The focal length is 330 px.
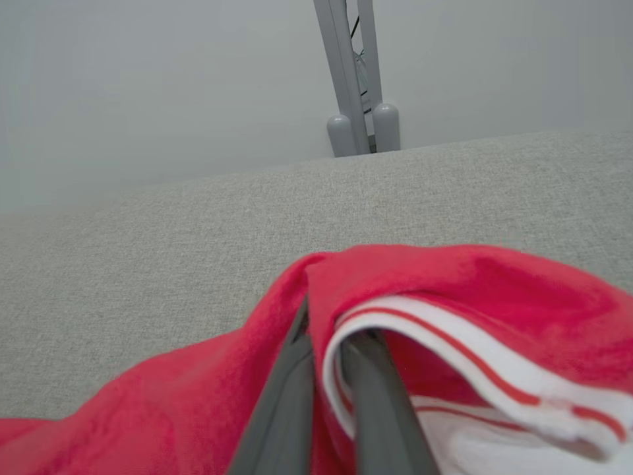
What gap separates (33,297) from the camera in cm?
23.2

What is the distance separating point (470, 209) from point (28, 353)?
0.284 metres

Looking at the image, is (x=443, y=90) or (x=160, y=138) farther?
(x=160, y=138)

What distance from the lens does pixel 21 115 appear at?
0.553 m

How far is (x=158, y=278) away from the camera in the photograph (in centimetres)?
21.3

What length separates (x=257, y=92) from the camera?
47.8 centimetres

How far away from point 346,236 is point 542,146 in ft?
0.514

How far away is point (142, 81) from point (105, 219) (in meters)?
0.305

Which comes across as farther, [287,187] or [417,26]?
[417,26]

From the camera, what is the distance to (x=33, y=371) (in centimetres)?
19.0

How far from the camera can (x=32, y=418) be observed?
0.551 ft

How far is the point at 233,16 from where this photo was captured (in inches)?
15.53

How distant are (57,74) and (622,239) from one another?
0.678 metres

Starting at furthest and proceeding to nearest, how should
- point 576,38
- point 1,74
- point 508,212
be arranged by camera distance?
point 1,74
point 576,38
point 508,212

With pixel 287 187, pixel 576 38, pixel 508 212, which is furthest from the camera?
pixel 576 38

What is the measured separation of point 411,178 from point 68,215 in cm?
30.1

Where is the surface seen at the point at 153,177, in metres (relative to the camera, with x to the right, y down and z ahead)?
(-0.318, -0.117, 0.651)

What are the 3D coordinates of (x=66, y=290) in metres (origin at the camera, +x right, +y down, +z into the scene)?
(-0.172, 0.037, 0.228)

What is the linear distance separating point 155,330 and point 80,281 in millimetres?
89

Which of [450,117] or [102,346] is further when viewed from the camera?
[450,117]

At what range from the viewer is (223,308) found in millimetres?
186

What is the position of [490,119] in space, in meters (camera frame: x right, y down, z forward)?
(0.265, -0.180, 0.482)

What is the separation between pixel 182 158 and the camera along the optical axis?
60.4 centimetres
